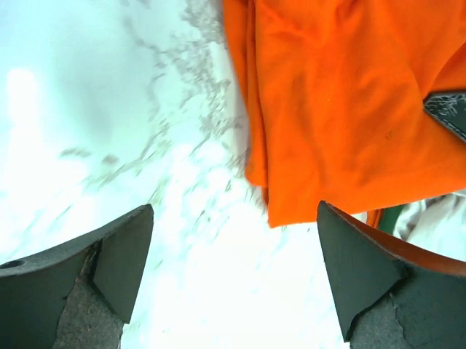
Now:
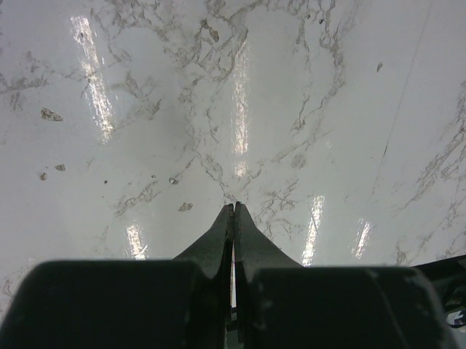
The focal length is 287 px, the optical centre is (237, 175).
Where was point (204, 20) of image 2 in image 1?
[203, 211]
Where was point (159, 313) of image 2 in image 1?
on the gripper
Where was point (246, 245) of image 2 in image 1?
on the gripper
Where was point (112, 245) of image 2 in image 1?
out of view
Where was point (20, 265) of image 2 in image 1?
out of view
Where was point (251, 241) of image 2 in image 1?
on the gripper
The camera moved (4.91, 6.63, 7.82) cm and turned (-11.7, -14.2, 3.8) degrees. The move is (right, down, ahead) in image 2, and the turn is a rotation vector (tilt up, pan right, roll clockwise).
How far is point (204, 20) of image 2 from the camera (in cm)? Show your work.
Same point in image 1: (203, 211)
Lens distortion: small
Corrected for the turn = (203, 211) rotated by (11.7, 14.2, -3.8) degrees = (275, 152)
Parallax in y = 152 - 20 = 132 px
Pixels from centre = 152 - 175 = -23 px
Depth = (focal length × move down - pixels from centre × move ahead) / parallax = (287 × 6.63 - (-23) × 7.82) / 132 = (1902.81 - (-179.86)) / 132 = 2082.67 / 132 = 15.8 cm
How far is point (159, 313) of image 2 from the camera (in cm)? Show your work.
Same point in image 1: it moves with the camera, so can't triangulate
Depth ≈ 3.0 cm
